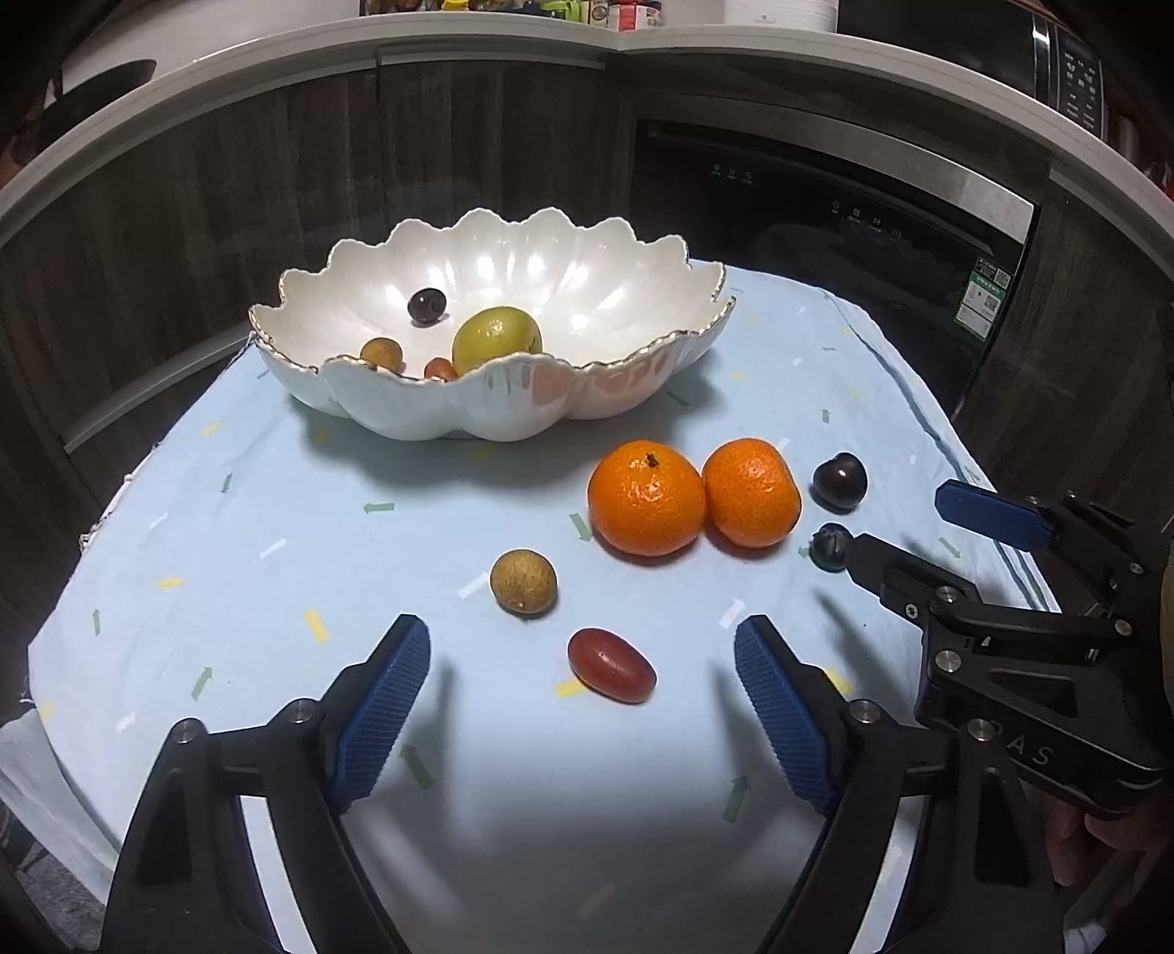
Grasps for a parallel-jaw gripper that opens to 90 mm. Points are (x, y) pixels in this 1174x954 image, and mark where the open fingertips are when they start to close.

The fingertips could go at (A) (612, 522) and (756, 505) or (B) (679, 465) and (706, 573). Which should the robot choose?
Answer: B

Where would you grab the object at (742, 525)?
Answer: [[677, 448], [710, 602]]

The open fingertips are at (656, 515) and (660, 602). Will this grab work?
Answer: No

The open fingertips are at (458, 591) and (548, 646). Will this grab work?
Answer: No

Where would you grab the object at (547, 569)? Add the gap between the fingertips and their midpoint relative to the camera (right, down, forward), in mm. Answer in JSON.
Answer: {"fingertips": [[519, 644], [526, 546]], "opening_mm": 41, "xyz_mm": [-20, 33, 155]}

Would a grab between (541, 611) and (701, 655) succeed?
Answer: No

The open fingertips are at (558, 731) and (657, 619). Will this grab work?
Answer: Yes

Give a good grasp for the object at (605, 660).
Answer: [[571, 715], [642, 630]]

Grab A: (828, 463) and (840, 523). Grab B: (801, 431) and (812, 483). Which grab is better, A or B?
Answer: A

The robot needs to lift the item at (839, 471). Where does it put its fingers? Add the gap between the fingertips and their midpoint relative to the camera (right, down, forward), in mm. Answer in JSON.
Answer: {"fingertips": [[795, 465], [875, 518]], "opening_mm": 50, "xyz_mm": [127, -4, 196]}

